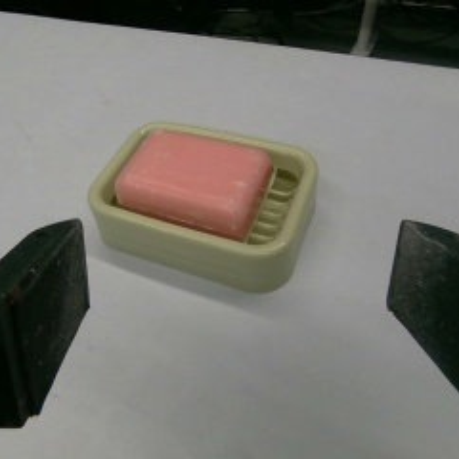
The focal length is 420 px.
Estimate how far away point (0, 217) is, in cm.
28.3
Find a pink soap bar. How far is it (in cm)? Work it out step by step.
Pixel: (192, 180)
Opposite edges: (128, 162), (263, 198)
Size in pixels = sqrt((263 - 128)^2 + (198 - 162)^2) = 140 px
Actual size ≈ 7.8 cm
Depth = focal length * actual size / size in pixels = 420 * 7.8 / 140 = 23.4 cm
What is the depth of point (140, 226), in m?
0.225
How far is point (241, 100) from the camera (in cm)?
33.7
